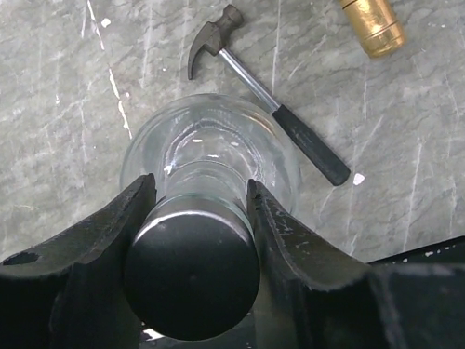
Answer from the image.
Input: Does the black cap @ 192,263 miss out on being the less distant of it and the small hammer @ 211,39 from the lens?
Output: no
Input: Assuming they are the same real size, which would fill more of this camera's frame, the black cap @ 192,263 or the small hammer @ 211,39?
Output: the black cap
